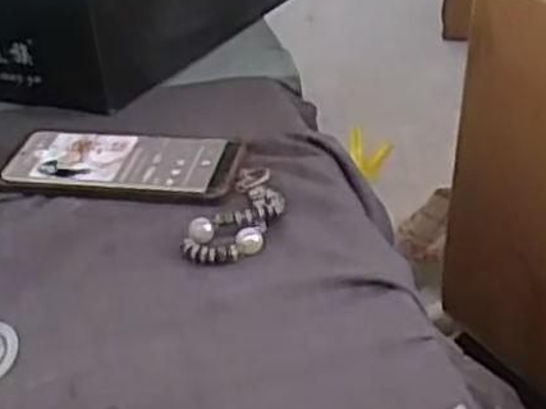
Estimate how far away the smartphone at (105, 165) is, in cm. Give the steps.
Edge pixels: (9, 158), (236, 170)
Actual span across the line of sight ~ 16.2 cm
Span in the image = sqrt((236 - 9)**2 + (170 - 158)**2) = 227 px
Focal length ~ 900 px
Depth = focal length * actual span / span in the image = 900 * 16.2 / 227 = 64.2 cm
